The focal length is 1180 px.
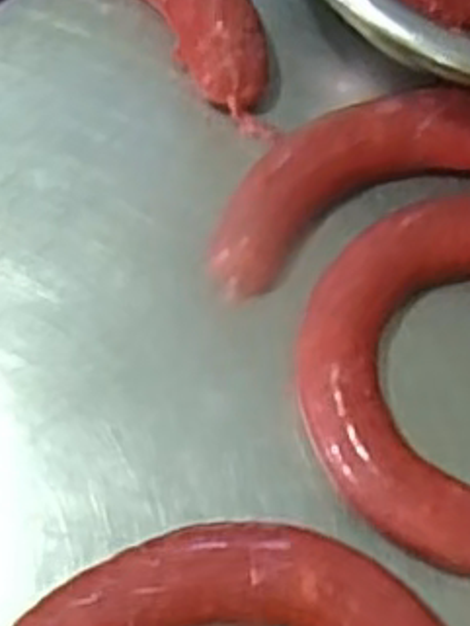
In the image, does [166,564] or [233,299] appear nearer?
[166,564]

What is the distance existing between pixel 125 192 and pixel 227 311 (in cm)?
8.0

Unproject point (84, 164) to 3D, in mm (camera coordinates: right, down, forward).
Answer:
(-78, -77, 605)

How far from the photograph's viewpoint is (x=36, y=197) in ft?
1.97

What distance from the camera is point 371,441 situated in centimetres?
54.0

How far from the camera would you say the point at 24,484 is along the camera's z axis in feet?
1.88

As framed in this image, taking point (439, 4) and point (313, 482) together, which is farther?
point (439, 4)

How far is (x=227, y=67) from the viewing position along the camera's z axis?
1.948 feet

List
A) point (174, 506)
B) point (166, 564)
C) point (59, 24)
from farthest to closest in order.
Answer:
point (59, 24)
point (174, 506)
point (166, 564)

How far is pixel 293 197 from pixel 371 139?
1.90 inches

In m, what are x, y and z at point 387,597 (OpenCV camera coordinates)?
(0.065, 0.123, 0.518)

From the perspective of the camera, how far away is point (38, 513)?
57.1 cm

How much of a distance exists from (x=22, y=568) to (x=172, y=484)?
0.08 m

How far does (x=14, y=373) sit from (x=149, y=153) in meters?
0.13

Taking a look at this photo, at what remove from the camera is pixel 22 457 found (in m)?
0.58

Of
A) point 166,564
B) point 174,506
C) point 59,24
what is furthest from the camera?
point 59,24

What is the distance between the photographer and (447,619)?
21.95 inches

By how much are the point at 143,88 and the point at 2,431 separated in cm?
19.5

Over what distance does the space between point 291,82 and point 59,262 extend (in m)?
0.16

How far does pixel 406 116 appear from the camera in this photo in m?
0.59

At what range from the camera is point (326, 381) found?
549 mm

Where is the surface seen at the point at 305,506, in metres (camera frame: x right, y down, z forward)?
(0.033, 0.091, 0.563)
